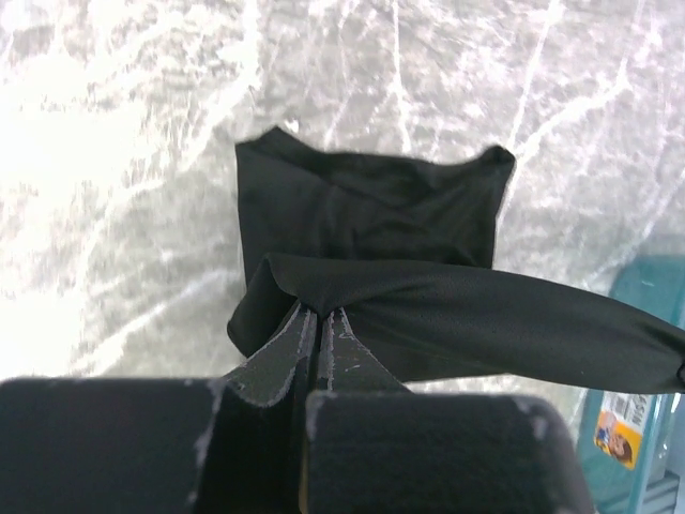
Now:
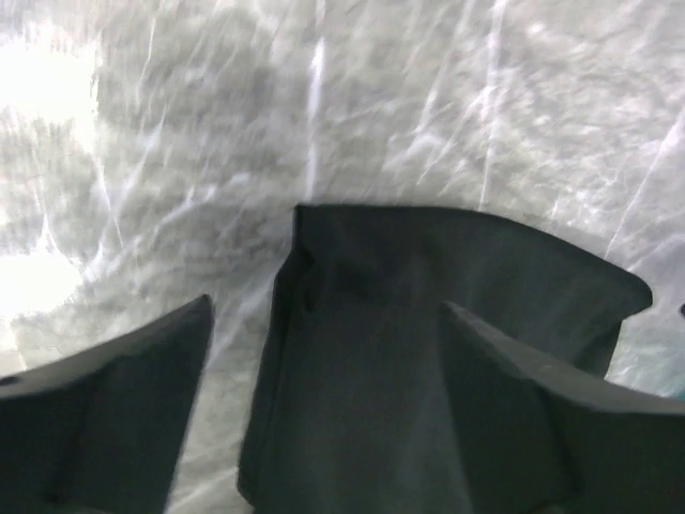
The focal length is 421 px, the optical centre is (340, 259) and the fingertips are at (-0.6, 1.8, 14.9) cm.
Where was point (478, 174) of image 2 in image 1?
[390, 24]
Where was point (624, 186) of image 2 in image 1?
[522, 48]
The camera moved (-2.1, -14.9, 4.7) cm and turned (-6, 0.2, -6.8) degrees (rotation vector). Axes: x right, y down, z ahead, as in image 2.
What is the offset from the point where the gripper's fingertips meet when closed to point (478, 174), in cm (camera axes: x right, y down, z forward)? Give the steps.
Match in image 1: (390, 24)
Lens distortion: small
Corrected for the turn = (390, 24) rotated by (6, -0.2, 6.8) degrees = (424, -29)
Shift in y = -29 - 174 = -203 px
Pixels from centre = -29 - 259 = -288 px
Depth = (focal length × move down - pixels from centre × move ahead) / shift = (421 × (-14.9) - (-288) × 4.7) / (-203) = (-6272.9 - (-1353.6)) / (-203) = -4919.3 / (-203) = 24.2 cm
Right of the camera = (x - centre x) × depth / focal length = (478 - 340) × 24.2 / 421 = 7.9 cm
Down from the camera = (y - centre y) × depth / focal length = (174 - 259) × 24.2 / 421 = -4.9 cm
From the fingertips = (right, down, depth) - fingertips = (7.9, -4.9, 24.2) - (-0.6, 1.8, 14.9) = (8.5, -6.7, 9.3) cm
Between the fingers? no
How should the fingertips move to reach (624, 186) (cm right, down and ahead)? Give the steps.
Match in image 1: (522, 48)
Lens distortion: small
Corrected for the turn = (522, 48) rotated by (6, -0.2, 6.8) degrees = (559, 15)
Shift in y = 15 - 186 = -171 px
Pixels from centre = 15 - 259 = -244 px
Depth = (focal length × move down - pixels from centre × move ahead) / shift = (421 × (-14.9) - (-244) × 4.7) / (-171) = (-6272.9 - (-1146.8)) / (-171) = -5126.1 / (-171) = 30.0 cm
Right of the camera ≈ 20.6 cm
Down from the camera ≈ -5.3 cm
From the fingertips = (right, down, depth) - fingertips = (20.6, -5.3, 30.0) - (-0.6, 1.8, 14.9) = (21.2, -7.1, 15.1) cm
Between the fingers? no
